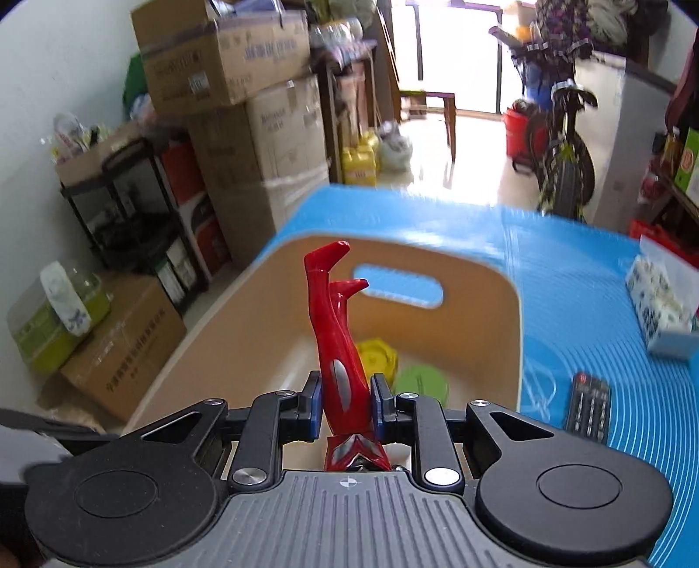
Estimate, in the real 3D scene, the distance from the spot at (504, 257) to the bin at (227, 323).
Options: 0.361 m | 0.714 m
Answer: 0.361 m
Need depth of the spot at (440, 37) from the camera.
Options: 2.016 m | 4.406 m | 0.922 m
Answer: 2.016 m
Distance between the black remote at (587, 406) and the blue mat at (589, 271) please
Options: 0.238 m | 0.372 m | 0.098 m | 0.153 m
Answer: 0.238 m
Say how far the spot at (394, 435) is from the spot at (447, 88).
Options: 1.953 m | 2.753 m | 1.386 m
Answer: 1.953 m
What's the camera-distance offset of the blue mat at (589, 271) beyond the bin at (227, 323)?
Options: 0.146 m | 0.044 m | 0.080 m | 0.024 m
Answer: 0.146 m
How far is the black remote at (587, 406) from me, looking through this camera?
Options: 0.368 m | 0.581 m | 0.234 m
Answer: 0.234 m
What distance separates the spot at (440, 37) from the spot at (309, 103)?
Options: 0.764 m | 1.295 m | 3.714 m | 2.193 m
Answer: 2.193 m
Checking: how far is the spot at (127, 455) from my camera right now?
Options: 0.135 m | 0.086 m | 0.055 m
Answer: 0.055 m
